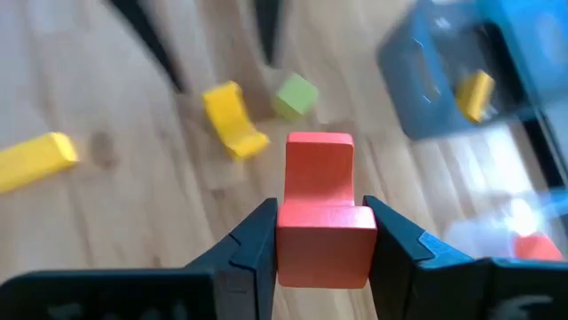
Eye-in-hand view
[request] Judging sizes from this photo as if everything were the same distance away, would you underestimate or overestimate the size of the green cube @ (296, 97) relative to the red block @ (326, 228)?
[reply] underestimate
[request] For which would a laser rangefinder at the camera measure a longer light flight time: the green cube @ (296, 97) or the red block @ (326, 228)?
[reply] the green cube
